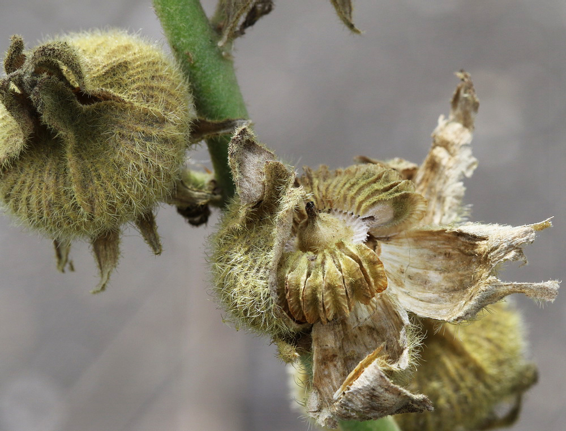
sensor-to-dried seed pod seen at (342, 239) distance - 9 cm
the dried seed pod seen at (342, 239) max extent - 2 cm
